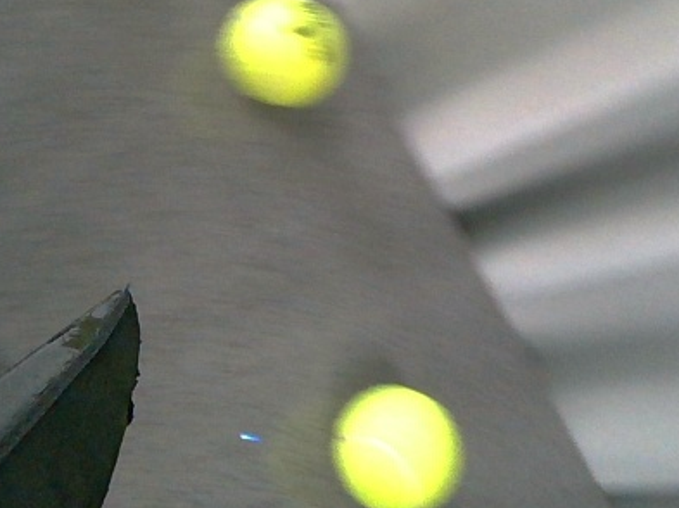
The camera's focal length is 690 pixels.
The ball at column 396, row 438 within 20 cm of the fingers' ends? No
